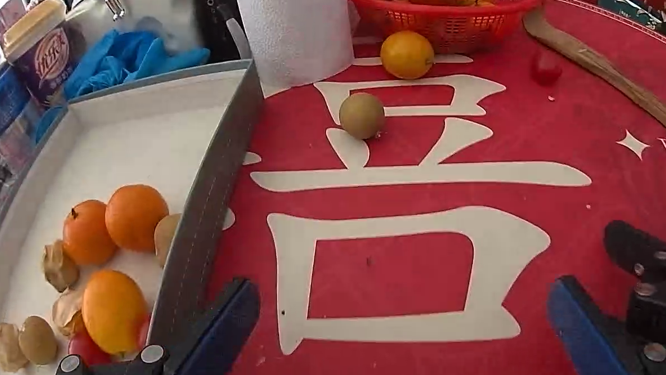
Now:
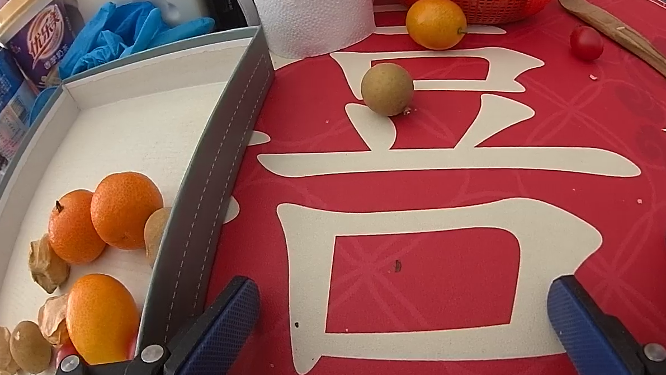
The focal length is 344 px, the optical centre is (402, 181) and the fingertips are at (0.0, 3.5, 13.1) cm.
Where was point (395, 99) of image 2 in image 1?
[369, 124]
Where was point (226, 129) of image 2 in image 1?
[224, 151]
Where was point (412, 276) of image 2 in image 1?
[381, 271]
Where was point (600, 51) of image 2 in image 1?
[558, 74]
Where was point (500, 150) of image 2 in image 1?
[459, 166]
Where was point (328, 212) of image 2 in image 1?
[310, 220]
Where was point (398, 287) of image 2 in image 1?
[368, 281]
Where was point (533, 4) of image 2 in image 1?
[497, 33]
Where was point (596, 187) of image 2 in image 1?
[547, 195]
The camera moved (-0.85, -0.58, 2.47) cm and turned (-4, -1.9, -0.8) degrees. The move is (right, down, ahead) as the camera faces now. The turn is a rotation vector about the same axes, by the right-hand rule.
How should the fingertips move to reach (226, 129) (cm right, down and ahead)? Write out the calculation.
Same point in image 1: (224, 151)
Lens distortion: too large to triangulate
Depth by eye ~ 13.5 cm
Right of the camera ~ -7.7 cm
Down from the camera ~ -2.3 cm
Offset = (right, down, depth) - fingertips = (-7.7, -2.3, 13.5) - (0.0, 3.5, 13.1) = (-7.7, -5.8, 0.4) cm
Between the fingers? no
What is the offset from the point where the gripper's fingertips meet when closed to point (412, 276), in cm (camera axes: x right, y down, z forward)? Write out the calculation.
Same point in image 1: (381, 271)
Lens distortion: small
Without the rotation = (381, 271) rotated by (4, 1.9, 0.8) degrees = (392, 245)
Shift in y = 245 - 276 = -31 px
Pixels from centre = 245 - 181 = 64 px
Depth = (focal length * move down - pixels from centre * move ahead) / shift = (344 * (-0.58) - 64 * 2.47) / (-31) = (-199.52 - 158.08) / (-31) = -357.6 / (-31) = 11.5 cm
Right of the camera = (x - centre x) * depth / focal length = (412 - 402) * 11.5 / 344 = 0.3 cm
Down from the camera = (y - centre y) * depth / focal length = (276 - 181) * 11.5 / 344 = 3.2 cm
Offset = (right, down, depth) - fingertips = (0.3, 3.2, 11.5) - (0.0, 3.5, 13.1) = (0.3, -0.3, -1.6) cm
Between the fingers? yes
